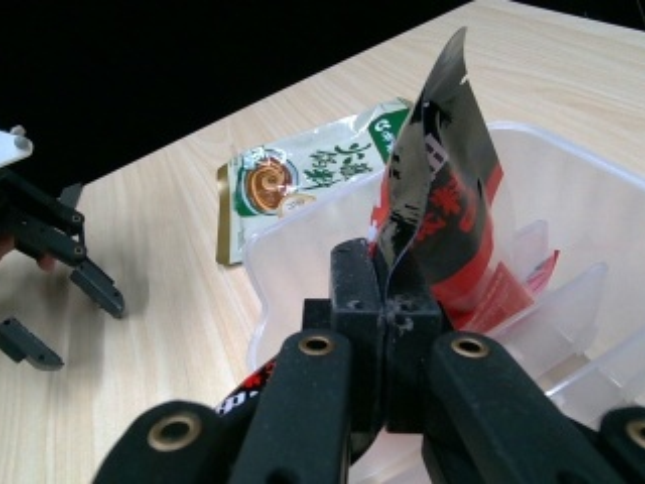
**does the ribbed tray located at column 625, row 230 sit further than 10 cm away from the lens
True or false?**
True

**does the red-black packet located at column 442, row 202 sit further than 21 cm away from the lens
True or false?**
False

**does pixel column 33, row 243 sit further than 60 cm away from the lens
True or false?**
False

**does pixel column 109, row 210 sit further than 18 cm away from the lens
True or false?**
True

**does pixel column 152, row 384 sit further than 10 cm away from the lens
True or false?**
True

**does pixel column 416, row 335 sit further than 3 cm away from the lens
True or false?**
True

